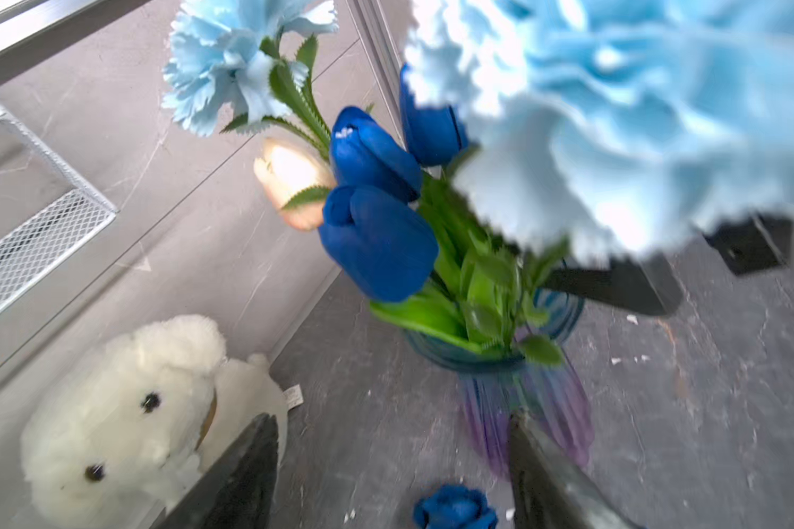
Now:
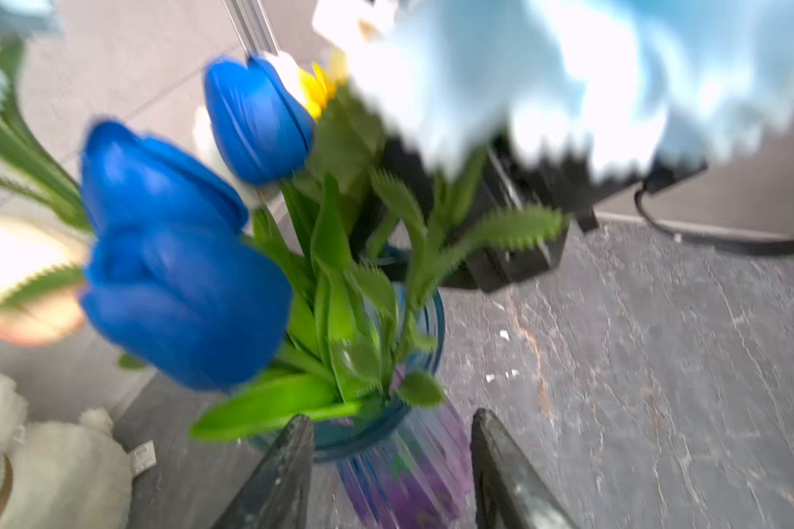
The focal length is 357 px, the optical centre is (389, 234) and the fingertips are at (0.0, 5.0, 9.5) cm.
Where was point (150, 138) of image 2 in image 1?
[365, 128]
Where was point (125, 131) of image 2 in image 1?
[355, 117]
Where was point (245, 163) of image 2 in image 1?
[420, 151]
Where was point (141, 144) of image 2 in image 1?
[359, 135]
